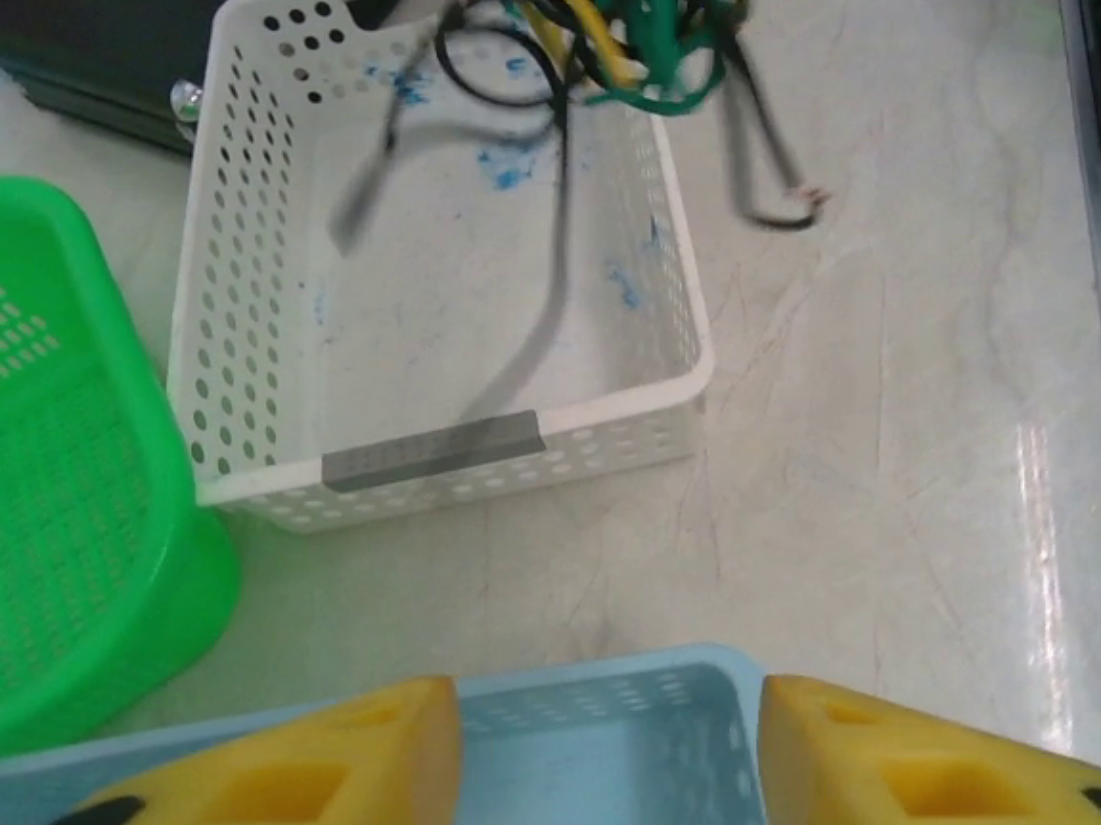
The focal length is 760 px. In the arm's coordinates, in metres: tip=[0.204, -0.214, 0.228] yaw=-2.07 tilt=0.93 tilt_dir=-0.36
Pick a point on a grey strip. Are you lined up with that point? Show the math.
Grey strip: pixel (431, 452)
Going straight down, the gripper lands at: (708, 780)
Error right in the picture ≈ -0.084 m
Error up in the picture ≈ 0.102 m
Picture right, in the arm's axes = (cos(yaw), sin(yaw)) = (cos(-2.07), sin(-2.07)) = (-0.479, -0.878)
Picture up, in the arm's axes = (-sin(yaw), cos(yaw)) = (0.878, -0.479)
Move = error right × picture right + error up × picture up = -0.084 × (-0.479, -0.878) + 0.102 × (0.878, -0.479) = (0.130, 0.025) m
Goal = tip + move = (0.204, -0.214) + (0.130, 0.025) = (0.334, -0.189) m
Distance to move = √(0.130² + 0.025²) = 0.132 m
Lined up (within 0.02 m)? 0.132 ≥ 0.02, so no
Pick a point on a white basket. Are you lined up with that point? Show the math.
White basket: pixel (249, 261)
Going straight down, the gripper lands at: (708, 780)
Error right in the picture ≈ -0.204 m
Error up in the picture ≈ 0.232 m
Picture right, in the arm's axes = (cos(yaw), sin(yaw)) = (cos(-2.07), sin(-2.07)) = (-0.479, -0.878)
Picture up, in the arm's axes = (-sin(yaw), cos(yaw)) = (0.878, -0.479)
Move = error right × picture right + error up × picture up = -0.204 × (-0.479, -0.878) + 0.232 × (0.878, -0.479) = (0.301, 0.068) m
Goal = tip + move = (0.204, -0.214) + (0.301, 0.068) = (0.505, -0.146) m
Distance to move = √(0.301² + 0.068²) = 0.309 m
Lined up (within 0.02 m)? 0.309 ≥ 0.02, so no
